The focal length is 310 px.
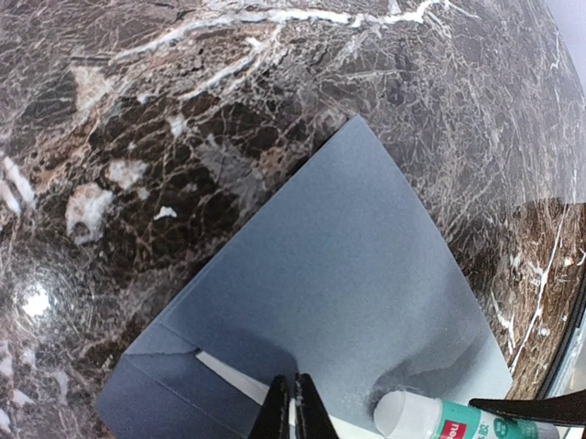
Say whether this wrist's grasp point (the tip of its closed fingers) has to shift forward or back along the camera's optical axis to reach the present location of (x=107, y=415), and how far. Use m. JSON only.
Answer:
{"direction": "back", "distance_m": 0.020}

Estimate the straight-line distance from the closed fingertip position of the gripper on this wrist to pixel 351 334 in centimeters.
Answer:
2.8

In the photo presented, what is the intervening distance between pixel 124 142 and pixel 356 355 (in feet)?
0.343

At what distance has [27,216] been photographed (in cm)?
6.6

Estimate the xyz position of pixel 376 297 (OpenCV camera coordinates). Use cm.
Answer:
(3.4, 2.8, 11.0)

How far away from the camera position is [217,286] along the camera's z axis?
3.43 inches

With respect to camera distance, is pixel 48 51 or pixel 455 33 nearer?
pixel 48 51

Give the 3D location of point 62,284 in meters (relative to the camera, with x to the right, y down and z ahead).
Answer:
(-0.061, 0.018, 0.070)

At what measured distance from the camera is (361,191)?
0.355ft

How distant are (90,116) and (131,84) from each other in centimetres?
1.5

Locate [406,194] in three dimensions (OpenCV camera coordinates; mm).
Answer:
(48, -10, 118)

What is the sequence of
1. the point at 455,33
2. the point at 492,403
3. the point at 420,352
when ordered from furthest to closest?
the point at 455,33, the point at 420,352, the point at 492,403

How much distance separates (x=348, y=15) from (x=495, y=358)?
0.685 feet

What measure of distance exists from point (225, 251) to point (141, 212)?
0.086ft

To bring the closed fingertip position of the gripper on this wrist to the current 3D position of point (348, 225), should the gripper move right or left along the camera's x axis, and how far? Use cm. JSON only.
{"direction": "right", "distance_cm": 1.9}

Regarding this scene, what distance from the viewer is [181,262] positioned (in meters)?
0.084

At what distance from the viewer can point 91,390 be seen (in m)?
0.071

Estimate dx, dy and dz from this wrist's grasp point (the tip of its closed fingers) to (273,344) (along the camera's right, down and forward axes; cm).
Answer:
(-0.6, -1.5, 0.1)

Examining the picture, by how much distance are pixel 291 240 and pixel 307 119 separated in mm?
41

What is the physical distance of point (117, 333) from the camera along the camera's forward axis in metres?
0.076

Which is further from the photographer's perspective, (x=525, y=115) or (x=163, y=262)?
(x=525, y=115)

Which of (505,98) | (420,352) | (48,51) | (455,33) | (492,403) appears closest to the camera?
(48,51)

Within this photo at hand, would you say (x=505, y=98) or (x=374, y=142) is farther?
(x=505, y=98)

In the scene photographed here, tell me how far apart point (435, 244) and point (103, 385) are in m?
0.134

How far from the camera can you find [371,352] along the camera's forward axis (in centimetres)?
10.9

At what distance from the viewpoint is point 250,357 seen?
0.296ft

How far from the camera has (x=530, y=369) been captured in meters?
0.189
